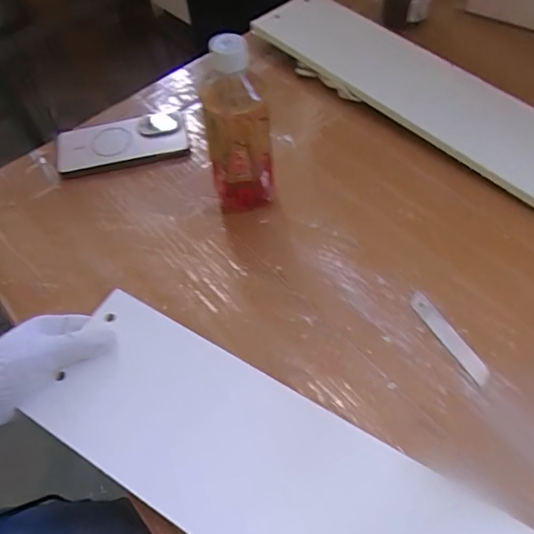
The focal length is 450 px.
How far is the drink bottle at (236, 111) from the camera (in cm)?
44.3
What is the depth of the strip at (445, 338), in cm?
41.8
